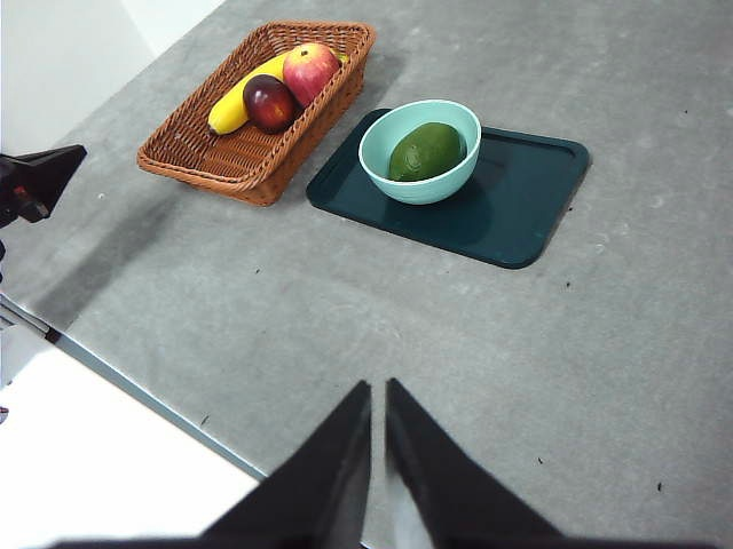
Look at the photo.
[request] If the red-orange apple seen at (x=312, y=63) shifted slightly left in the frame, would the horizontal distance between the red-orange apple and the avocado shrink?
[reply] No.
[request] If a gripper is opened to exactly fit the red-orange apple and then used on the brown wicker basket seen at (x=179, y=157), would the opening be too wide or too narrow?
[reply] Too narrow.
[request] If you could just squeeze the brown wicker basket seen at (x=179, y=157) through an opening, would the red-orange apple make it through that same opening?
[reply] Yes.
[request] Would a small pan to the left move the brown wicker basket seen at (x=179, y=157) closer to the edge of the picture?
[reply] No.
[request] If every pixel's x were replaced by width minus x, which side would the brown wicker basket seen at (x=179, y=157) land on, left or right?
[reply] Right.
